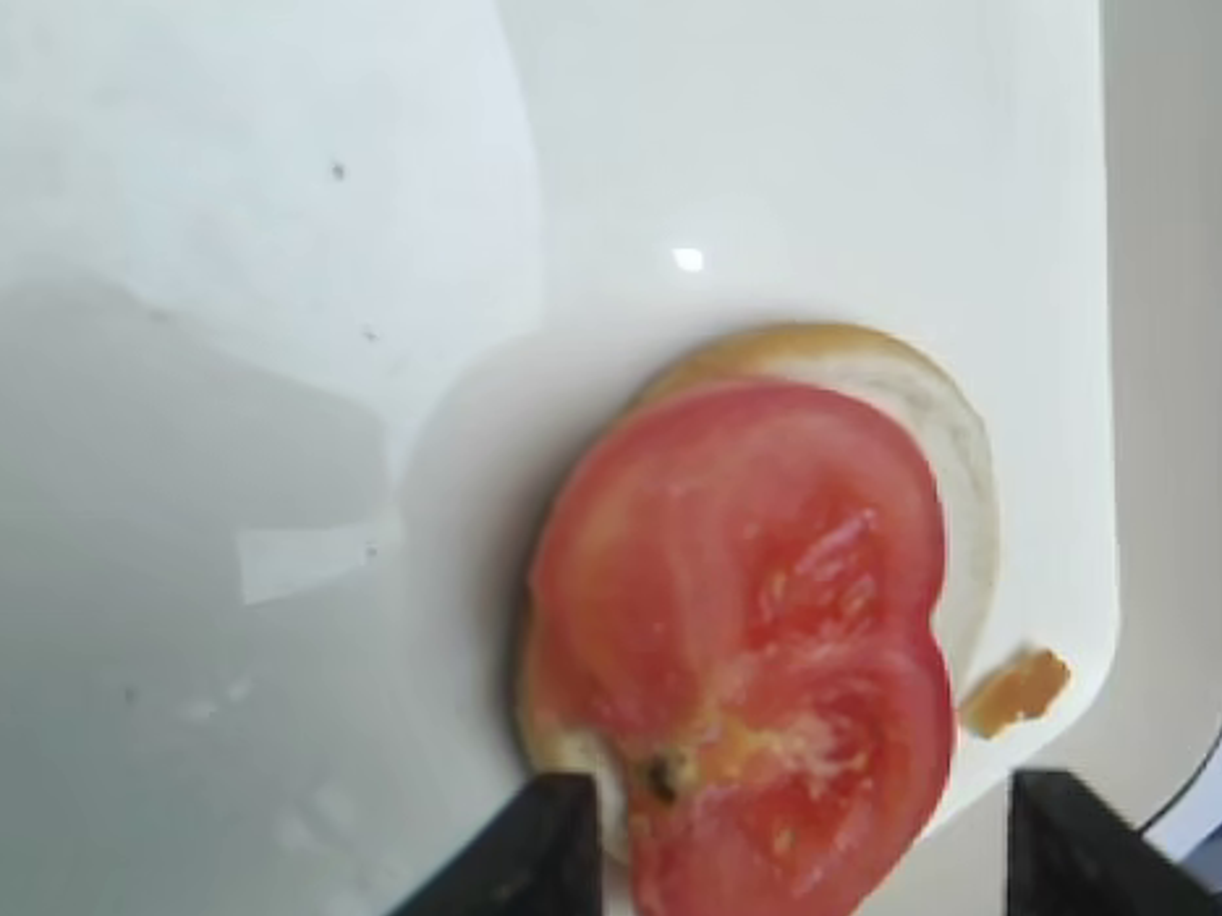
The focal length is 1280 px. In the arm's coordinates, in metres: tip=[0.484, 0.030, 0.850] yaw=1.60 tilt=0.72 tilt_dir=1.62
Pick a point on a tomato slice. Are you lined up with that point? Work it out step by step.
Tomato slice: pixel (744, 671)
Where the gripper would land if lowered vertically: (503, 671)
Offset right in the picture ≈ 0.023 m
Offset up in the picture ≈ -0.001 m
Picture right, in the arm's axes = (cos(yaw), sin(yaw)) = (cos(1.60), sin(1.60)) = (-0.029, 1.000)
Picture up, in the arm's axes = (-sin(yaw), cos(yaw)) = (-1.000, -0.029)
Move = offset right × picture right + offset up × picture up = 0.023 × (-0.029, 1.000) + (-0.001) × (-1.000, -0.029) = (0.000, 0.023) m
New position = tip + move = (0.484, 0.030) + (0.000, 0.023) = (0.484, 0.053) m
Length of the move = √(0.000² + 0.023²) = 0.023 m
Lined up (within 0.02 m)? 0.023 ≥ 0.02, so no
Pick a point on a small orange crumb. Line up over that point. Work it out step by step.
Small orange crumb: pixel (1016, 689)
Where the gripper would land if lowered vertically: (503, 671)
Offset right in the picture ≈ 0.110 m
Offset up in the picture ≈ -0.040 m
Picture right, in the arm's axes = (cos(yaw), sin(yaw)) = (cos(1.60), sin(1.60)) = (-0.029, 1.000)
Picture up, in the arm's axes = (-sin(yaw), cos(yaw)) = (-1.000, -0.029)
Move = offset right × picture right + offset up × picture up = 0.110 × (-0.029, 1.000) + (-0.040) × (-1.000, -0.029) = (0.037, 0.111) m
New position = tip + move = (0.484, 0.030) + (0.037, 0.111) = (0.521, 0.141) m
Length of the move = √(0.037² + 0.111²) = 0.117 m
Lined up before moving (within 0.02 m)? 0.117 ≥ 0.02, so no
